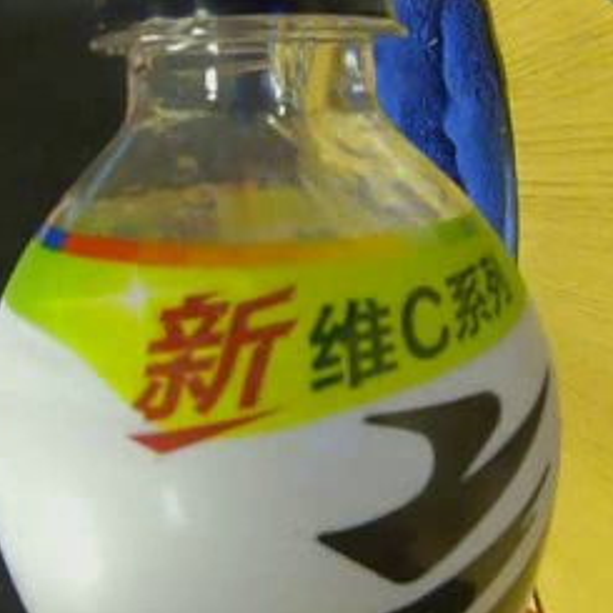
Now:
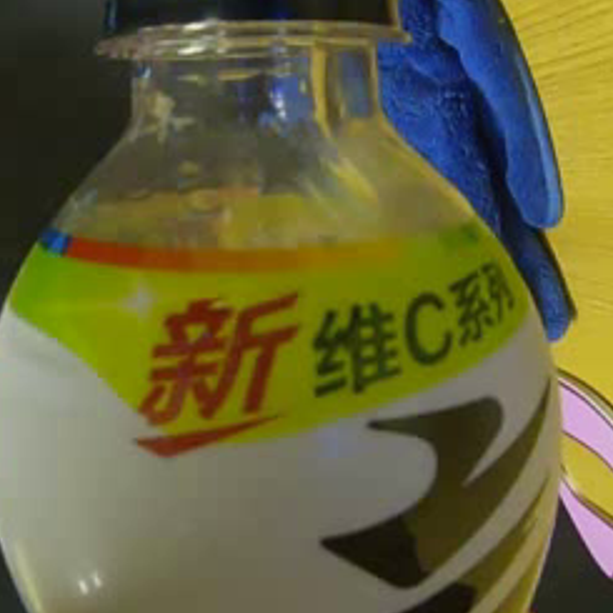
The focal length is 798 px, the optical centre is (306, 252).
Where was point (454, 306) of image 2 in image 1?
on the gripper
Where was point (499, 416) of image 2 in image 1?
on the gripper
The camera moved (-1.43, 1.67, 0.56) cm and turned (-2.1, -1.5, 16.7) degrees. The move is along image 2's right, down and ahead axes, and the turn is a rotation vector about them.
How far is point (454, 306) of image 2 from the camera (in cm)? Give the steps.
In image 1: it moves with the camera, so can't triangulate
Estimated depth ~ 7.5 cm
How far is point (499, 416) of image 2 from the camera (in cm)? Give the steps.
In image 1: it moves with the camera, so can't triangulate
Estimated depth ~ 7.3 cm
